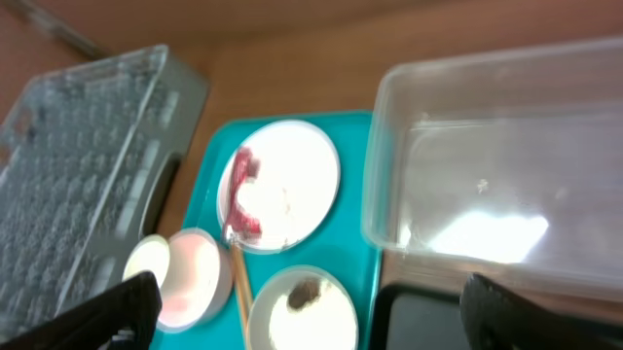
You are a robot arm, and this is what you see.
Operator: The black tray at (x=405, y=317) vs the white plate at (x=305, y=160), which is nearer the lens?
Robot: the black tray
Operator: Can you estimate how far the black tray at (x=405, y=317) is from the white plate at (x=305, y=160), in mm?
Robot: 231 mm
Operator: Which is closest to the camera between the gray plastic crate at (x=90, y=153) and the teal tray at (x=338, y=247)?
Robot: the teal tray
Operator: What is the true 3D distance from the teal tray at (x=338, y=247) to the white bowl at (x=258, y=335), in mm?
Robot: 135 mm
